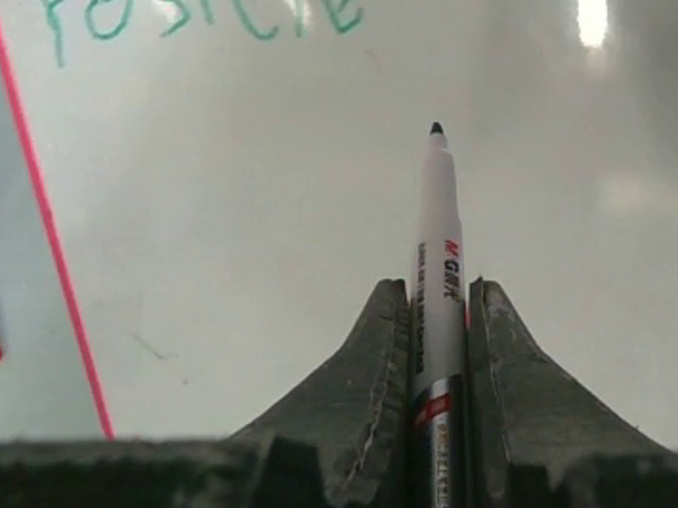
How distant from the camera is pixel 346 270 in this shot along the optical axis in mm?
358

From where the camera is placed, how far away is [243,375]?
409 millimetres

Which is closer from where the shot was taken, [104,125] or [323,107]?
[323,107]

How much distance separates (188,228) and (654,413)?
8.58 inches

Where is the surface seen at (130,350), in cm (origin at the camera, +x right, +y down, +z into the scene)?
(-10.3, 4.8, 43.5)

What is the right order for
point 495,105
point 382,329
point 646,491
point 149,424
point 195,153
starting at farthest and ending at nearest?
point 149,424 > point 195,153 > point 495,105 > point 382,329 > point 646,491

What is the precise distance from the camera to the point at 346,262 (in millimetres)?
356

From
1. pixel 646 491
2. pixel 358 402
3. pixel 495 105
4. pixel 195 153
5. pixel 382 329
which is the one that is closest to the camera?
pixel 646 491

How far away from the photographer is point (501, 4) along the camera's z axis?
0.280 meters

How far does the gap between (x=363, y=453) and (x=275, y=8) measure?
0.881 ft

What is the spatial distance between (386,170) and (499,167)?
0.047m

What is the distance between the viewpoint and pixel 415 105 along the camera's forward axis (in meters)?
0.312

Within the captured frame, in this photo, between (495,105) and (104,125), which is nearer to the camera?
(495,105)

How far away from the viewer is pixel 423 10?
0.962ft

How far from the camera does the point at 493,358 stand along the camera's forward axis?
10.1 centimetres

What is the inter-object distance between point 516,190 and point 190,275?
165mm

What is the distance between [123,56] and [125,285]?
4.55 inches

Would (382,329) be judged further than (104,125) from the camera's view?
No

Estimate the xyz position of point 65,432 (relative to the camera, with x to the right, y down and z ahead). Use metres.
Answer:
(-0.162, 0.107, 0.527)

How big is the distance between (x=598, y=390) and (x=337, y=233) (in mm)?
127

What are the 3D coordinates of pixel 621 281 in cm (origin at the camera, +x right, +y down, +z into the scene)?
(10.9, 1.1, 30.7)

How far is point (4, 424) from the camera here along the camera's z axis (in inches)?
21.47

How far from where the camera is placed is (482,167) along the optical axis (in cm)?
31.1
